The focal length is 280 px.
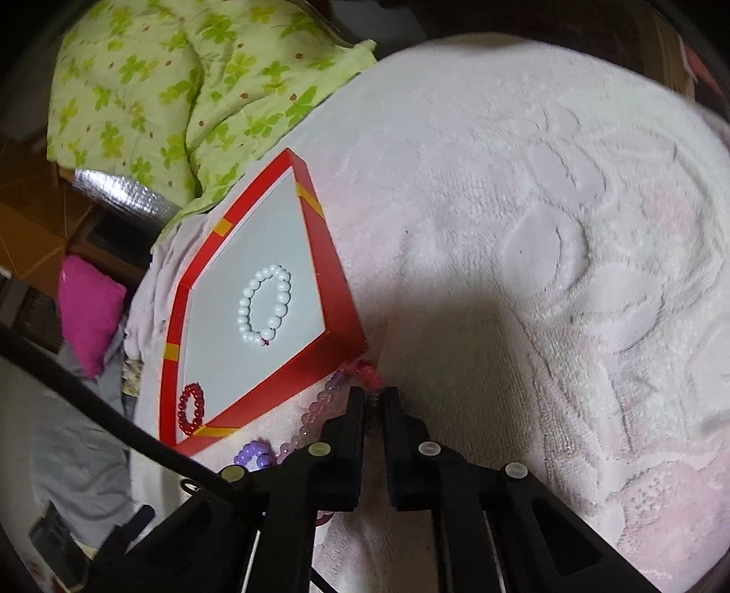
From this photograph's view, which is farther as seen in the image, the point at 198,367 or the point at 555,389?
the point at 198,367

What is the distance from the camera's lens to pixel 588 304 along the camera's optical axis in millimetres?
87

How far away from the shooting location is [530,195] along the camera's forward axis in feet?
0.388

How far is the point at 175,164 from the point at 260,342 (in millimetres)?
807

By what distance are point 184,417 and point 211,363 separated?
0.275 ft

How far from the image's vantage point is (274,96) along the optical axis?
1.615 ft

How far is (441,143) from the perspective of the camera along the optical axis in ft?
0.559

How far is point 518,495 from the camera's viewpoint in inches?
2.15

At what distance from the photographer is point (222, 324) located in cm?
25.0

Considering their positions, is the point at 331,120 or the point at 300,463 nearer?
the point at 300,463

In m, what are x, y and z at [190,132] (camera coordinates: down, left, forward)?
(-0.544, 0.516, 0.542)

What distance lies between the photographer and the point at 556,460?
76 millimetres

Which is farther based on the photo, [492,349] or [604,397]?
[492,349]

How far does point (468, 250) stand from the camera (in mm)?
131

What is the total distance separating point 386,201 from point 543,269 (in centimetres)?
11.7

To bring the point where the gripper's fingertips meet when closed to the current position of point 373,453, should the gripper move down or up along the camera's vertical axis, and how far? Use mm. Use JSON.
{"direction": "down", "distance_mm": 25}

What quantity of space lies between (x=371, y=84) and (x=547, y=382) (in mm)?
444

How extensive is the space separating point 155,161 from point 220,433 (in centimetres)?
89.7

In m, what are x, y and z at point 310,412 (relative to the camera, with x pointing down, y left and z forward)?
(0.048, 0.031, 0.141)

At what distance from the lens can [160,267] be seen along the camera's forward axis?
1.650 ft

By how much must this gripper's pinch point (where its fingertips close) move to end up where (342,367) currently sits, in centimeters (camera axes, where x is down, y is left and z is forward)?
(-1.3, 1.5, 1.6)

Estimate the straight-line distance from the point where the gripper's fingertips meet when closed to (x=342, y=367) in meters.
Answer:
0.025

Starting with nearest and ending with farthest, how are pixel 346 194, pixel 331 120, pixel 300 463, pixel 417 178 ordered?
pixel 300 463 → pixel 417 178 → pixel 346 194 → pixel 331 120

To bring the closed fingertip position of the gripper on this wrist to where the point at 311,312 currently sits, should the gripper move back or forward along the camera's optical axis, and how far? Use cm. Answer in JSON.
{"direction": "forward", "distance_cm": 4.6}

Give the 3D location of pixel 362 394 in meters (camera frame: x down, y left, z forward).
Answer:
(0.030, 0.003, 0.114)

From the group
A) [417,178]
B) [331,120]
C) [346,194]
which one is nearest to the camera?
[417,178]

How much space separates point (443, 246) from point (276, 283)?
13.1 centimetres
